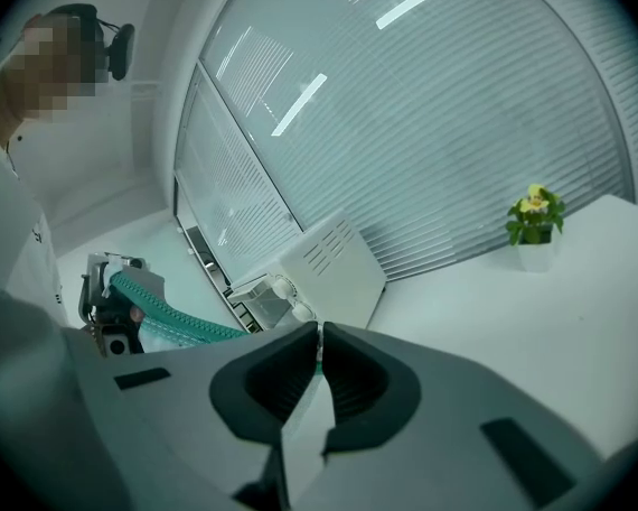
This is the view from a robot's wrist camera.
Quick one: depth of the point at (191, 170)? Report lengths in cm.
The distance from the camera to the point at (191, 170) comes out to 103.3 cm.
Camera distance of the point at (452, 151)? Report lengths in cm.
From where the picture was taken, the point at (452, 151) is about 29.3 cm away.
Hey, which is nearer the camera, the point at (321, 293) or the point at (238, 273)?
Of the point at (321, 293) and the point at (238, 273), the one in front from the camera's view is the point at (321, 293).
How distant is the point at (452, 151) from the point at (406, 250)? Report lengths in cm.
The point at (406, 250) and the point at (452, 151) sit about 29.0 cm from each other.
Tell me the distance between the camera and the point at (349, 279). Report lengths in cm.
The distance from the camera to the point at (349, 279) comes out to 36.9 cm.
Need the closer of the point at (257, 257) and the point at (406, 250) to the camera.
For the point at (257, 257) versus the point at (406, 250), closer to the camera is the point at (406, 250).
